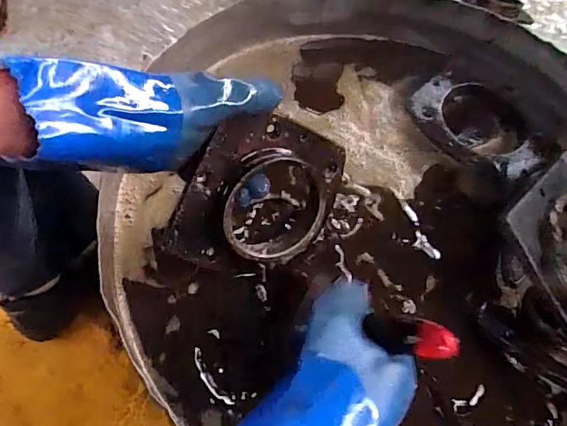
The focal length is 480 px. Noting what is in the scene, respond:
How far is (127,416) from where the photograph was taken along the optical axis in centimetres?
65.3

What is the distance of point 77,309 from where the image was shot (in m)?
0.68

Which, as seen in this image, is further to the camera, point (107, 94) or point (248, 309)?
point (248, 309)

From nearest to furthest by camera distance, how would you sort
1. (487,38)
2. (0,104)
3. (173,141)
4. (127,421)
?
1. (0,104)
2. (173,141)
3. (487,38)
4. (127,421)

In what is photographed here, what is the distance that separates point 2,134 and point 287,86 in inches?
12.31

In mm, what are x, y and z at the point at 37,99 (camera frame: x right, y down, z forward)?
(-139, -64, 269)

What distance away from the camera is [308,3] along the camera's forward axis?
1.735 feet

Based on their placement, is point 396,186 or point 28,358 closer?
point 396,186

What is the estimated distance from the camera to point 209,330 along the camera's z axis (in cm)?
42.2

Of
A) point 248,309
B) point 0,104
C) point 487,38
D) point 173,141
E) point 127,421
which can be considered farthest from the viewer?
point 127,421

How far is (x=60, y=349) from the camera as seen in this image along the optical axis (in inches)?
26.84

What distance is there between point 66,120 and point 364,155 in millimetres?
317

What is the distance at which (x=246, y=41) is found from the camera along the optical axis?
55.3 cm

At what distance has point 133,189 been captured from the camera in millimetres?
461

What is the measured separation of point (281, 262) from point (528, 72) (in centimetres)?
35.7

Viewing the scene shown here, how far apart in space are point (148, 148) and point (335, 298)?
0.17 meters

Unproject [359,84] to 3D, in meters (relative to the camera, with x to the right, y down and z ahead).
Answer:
(0.087, -0.148, 0.551)

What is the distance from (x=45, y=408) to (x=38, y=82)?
544 millimetres

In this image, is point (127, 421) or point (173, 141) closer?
point (173, 141)

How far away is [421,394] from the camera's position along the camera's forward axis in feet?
1.34

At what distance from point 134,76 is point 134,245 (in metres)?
0.18

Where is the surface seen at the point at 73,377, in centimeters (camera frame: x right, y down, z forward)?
(-29.5, 23.1, 66.9)

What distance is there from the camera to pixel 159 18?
95.4 cm
